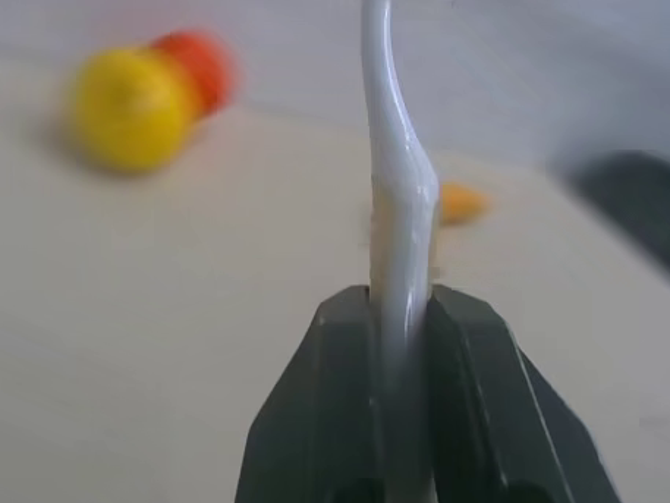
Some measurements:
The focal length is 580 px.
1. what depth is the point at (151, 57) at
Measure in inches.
about 14.5 inches
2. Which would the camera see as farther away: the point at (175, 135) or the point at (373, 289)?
the point at (175, 135)
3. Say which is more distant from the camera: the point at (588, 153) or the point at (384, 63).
the point at (588, 153)
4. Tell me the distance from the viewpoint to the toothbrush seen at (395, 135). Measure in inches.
about 3.8 inches
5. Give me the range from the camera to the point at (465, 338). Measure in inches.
about 2.9 inches
